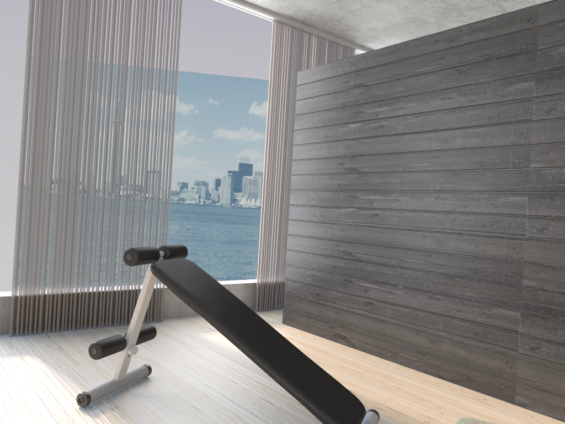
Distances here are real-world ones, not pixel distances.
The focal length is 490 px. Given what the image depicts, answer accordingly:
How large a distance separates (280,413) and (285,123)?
2978 mm

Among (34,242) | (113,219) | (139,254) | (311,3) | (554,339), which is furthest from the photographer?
(311,3)

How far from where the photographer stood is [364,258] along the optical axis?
3474mm

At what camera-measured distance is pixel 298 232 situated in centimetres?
405

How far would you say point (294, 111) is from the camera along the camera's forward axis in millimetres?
4785

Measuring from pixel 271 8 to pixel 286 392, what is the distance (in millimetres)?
3317

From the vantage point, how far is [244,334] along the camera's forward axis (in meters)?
2.11

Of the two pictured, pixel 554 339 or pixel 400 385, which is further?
pixel 400 385

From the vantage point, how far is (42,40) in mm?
3364

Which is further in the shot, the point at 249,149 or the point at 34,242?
the point at 249,149

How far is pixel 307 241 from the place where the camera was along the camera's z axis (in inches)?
156

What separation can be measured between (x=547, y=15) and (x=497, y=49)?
288 millimetres

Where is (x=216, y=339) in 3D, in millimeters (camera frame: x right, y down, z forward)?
(-476, 921, 3529)

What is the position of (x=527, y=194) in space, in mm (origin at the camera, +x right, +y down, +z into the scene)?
(1306, -93, 2612)

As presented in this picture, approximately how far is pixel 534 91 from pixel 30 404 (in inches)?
116

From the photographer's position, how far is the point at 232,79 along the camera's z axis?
109 ft

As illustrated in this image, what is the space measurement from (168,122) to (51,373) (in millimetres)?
31208

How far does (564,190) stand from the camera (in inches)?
97.2

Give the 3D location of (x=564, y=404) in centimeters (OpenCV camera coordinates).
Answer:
(140, 96, 242)

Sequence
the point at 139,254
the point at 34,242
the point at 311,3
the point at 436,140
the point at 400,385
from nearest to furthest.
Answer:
the point at 139,254
the point at 400,385
the point at 436,140
the point at 34,242
the point at 311,3

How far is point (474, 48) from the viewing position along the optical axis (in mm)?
2887

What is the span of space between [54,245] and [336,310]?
208 centimetres

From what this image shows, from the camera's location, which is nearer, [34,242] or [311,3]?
[34,242]
